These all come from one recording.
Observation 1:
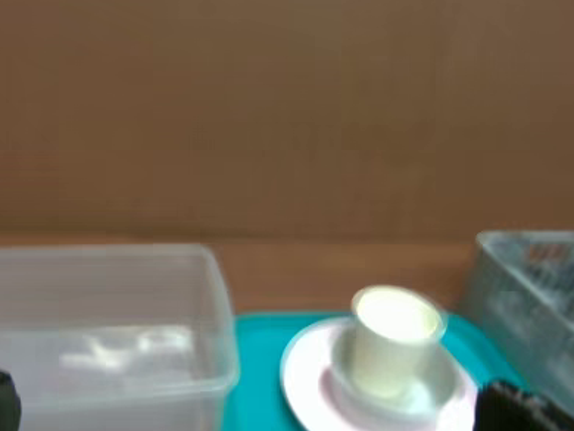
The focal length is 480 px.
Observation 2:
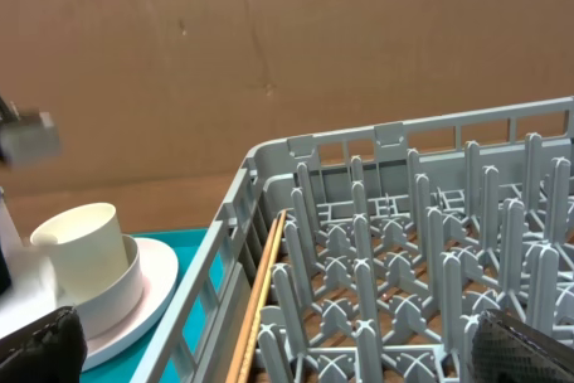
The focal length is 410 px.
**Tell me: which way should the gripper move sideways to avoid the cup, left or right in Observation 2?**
Right

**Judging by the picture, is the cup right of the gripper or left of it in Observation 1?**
Right

